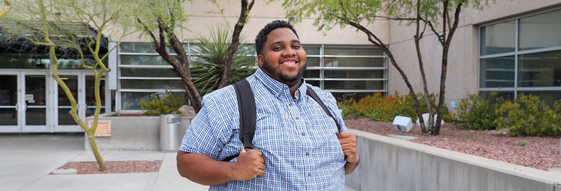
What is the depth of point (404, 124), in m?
6.88
